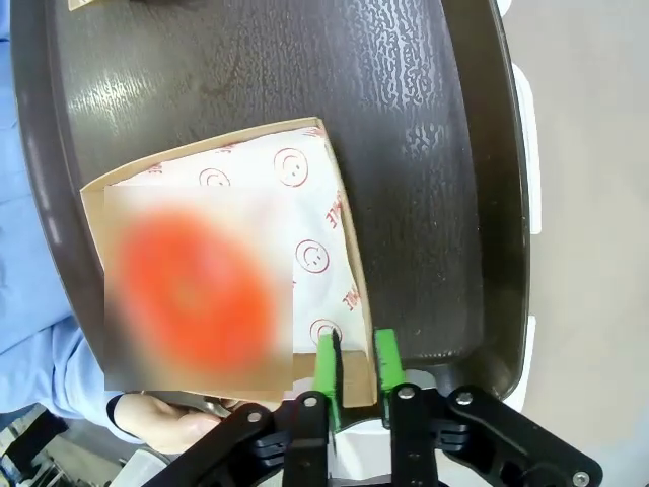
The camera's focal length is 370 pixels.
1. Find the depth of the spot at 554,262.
37.2 centimetres.
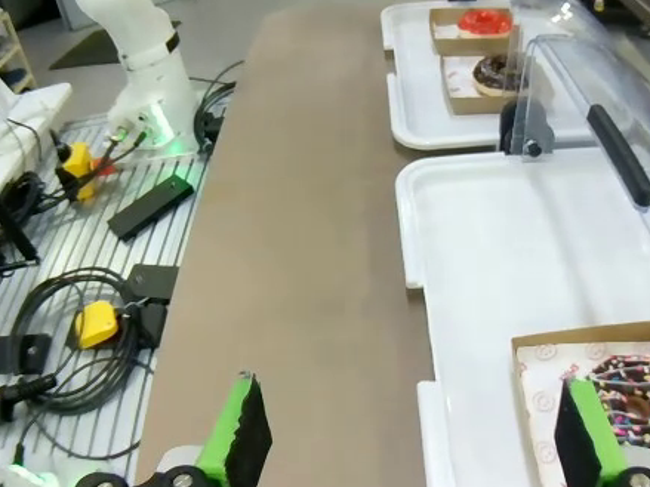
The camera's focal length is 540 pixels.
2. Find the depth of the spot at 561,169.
56.9 centimetres.
